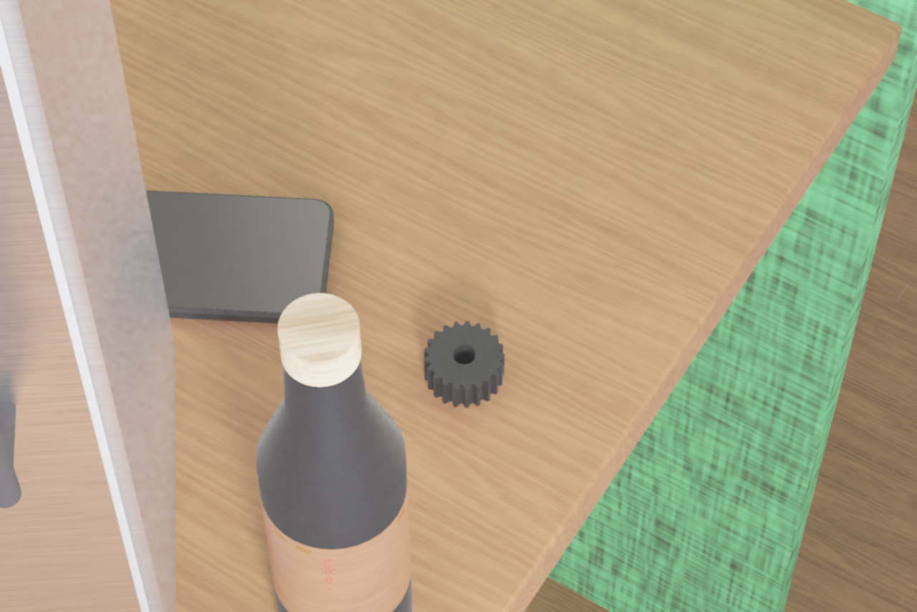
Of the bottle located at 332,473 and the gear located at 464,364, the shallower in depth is the bottle.
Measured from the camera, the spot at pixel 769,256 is one hundred forty-five centimetres away.
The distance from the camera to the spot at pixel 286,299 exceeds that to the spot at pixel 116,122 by twenty-one centimetres.
